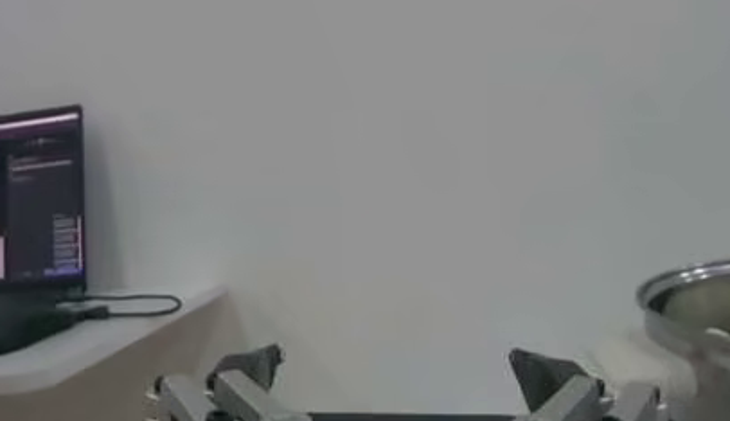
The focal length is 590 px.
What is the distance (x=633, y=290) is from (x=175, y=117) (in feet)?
2.074

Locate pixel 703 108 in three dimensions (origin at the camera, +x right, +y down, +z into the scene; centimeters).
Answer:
(38.5, -11.5, 66.1)

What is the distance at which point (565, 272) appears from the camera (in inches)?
27.76

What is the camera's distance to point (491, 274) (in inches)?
28.59

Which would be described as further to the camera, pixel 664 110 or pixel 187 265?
pixel 187 265

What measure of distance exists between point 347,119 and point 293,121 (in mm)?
73

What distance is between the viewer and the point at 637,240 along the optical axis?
0.684 m

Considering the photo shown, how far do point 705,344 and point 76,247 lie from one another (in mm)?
749

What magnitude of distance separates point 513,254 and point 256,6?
464 mm

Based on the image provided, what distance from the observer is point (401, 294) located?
29.66 inches

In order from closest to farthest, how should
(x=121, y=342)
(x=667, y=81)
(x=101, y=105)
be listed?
(x=121, y=342) → (x=667, y=81) → (x=101, y=105)

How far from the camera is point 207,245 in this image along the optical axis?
813 millimetres

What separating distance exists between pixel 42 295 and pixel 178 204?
20.5cm

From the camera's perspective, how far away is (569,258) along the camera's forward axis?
70.3 cm

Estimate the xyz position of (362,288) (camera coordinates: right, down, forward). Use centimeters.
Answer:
(-0.3, 10.1, 76.5)

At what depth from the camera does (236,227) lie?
80.2 centimetres

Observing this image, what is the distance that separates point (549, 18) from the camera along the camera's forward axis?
0.699 m

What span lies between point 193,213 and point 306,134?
0.639 feet

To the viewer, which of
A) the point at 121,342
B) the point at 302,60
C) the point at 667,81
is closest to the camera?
the point at 121,342

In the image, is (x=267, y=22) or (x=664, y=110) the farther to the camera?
(x=267, y=22)

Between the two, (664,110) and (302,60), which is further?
(302,60)

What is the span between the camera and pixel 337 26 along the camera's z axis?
29.95 inches

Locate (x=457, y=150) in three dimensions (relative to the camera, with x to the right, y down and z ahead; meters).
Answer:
(0.114, -0.074, 0.730)
